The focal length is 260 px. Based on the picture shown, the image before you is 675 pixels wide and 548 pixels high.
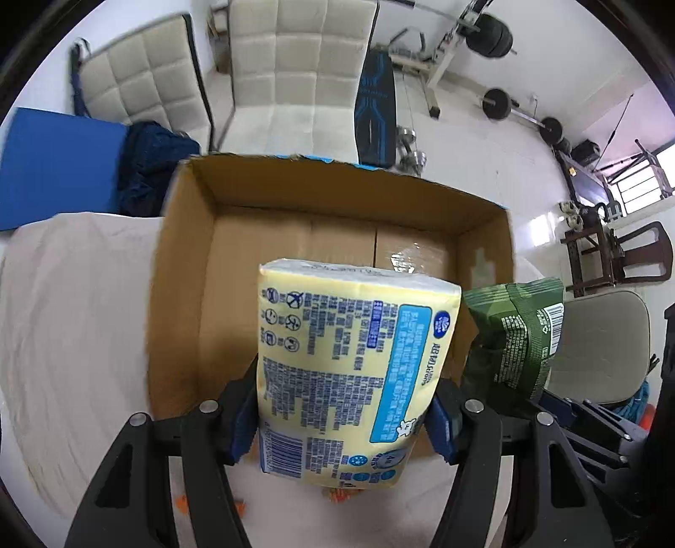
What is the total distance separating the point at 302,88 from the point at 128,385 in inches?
30.36

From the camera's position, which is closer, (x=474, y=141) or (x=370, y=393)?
(x=370, y=393)

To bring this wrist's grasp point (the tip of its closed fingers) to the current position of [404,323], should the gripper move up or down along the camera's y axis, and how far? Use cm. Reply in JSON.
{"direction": "up", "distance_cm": 2.4}

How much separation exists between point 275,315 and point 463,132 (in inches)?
66.93

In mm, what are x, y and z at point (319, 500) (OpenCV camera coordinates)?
(-24, 256, 232)

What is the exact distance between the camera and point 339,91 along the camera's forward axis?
0.582m

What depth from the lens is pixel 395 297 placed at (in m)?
0.071

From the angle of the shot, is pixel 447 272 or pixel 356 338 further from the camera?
pixel 447 272

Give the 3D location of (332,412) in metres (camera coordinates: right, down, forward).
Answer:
(-0.002, 0.041, 0.076)

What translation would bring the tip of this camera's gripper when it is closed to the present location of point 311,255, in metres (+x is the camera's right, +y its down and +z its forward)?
(-0.028, -0.067, 0.136)

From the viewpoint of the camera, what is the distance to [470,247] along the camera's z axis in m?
0.279

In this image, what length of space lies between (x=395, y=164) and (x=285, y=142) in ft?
1.881

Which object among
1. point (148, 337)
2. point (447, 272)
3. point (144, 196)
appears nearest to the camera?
point (148, 337)

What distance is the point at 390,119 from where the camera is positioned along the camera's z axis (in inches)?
38.68

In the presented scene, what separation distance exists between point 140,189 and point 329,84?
574 mm

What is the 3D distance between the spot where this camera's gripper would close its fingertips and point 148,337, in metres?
0.143

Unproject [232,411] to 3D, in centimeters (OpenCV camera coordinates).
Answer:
(-3.5, 4.1, 7.3)

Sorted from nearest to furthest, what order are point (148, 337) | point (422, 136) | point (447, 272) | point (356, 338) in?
1. point (356, 338)
2. point (148, 337)
3. point (447, 272)
4. point (422, 136)

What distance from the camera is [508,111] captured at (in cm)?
117.9

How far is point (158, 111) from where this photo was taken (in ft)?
1.500

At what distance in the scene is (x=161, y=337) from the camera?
0.172 meters

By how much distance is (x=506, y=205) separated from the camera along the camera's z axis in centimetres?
121.8

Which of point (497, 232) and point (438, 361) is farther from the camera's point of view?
point (497, 232)

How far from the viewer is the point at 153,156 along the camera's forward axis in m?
0.476

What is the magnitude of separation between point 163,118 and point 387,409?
829mm

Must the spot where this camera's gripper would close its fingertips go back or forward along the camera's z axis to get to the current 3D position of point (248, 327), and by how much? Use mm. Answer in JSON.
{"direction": "forward", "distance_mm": 116}

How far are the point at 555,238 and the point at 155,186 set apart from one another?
209.6 centimetres
